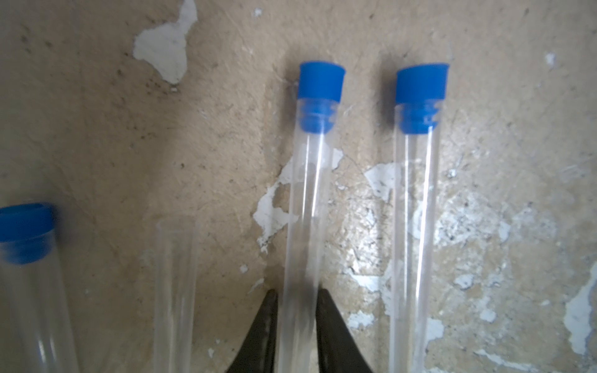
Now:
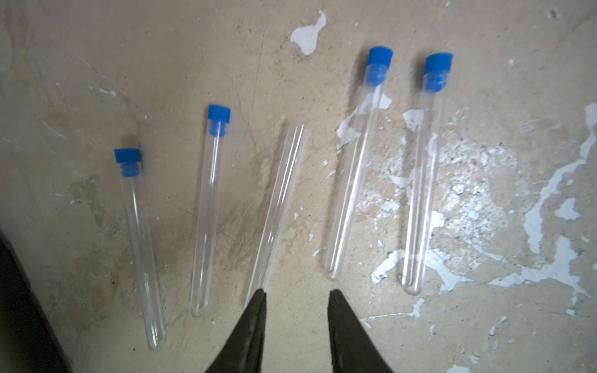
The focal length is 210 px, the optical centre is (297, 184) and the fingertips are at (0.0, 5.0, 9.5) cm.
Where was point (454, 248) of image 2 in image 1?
[461, 363]
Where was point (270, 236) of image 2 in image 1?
out of view
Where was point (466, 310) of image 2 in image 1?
out of view
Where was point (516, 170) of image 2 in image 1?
[554, 242]
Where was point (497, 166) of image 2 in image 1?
[525, 239]
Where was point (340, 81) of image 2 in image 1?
[244, 127]
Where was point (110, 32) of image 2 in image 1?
out of view
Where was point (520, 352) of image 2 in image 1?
out of view
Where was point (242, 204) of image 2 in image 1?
[119, 346]
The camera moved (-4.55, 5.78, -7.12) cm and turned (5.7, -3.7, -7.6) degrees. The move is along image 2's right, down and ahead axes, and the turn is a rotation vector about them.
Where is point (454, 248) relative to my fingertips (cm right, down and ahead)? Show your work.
Same point in image 1: (461, 363)
Lens distortion: small
Corrected for the turn = (461, 363) rotated by (-5.7, 3.7, 7.6) degrees = (472, 440)
Shift in y = 440 - 248 = 192 px
Pixels from centre = 440 - 184 = 256 px
Depth = (focal length * move down - pixels from centre * move ahead) / shift = (210 * 5.78 - 256 * (-7.12)) / 192 = (1213.8 - (-1822.72)) / 192 = 3036.52 / 192 = 15.8 cm
Right of the camera: about 11.9 cm
Down from the camera: about 4.6 cm
Offset = (right, down, depth) - fingertips = (11.9, 4.6, 15.8) - (0.0, 5.0, 9.5) = (11.9, -0.4, 6.3) cm
If I closed now, would that point be between the fingertips? no
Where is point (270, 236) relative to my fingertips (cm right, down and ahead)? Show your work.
Same point in image 1: out of view, so can't triangulate
Depth by eye: about 17.1 cm
Right of the camera: about -2.2 cm
Down from the camera: about 4.0 cm
Offset = (right, down, depth) - fingertips = (-2.2, 4.0, 17.1) - (0.0, 5.0, 9.5) = (-2.2, -1.0, 7.6) cm
If I closed now, would that point be between the fingertips? no
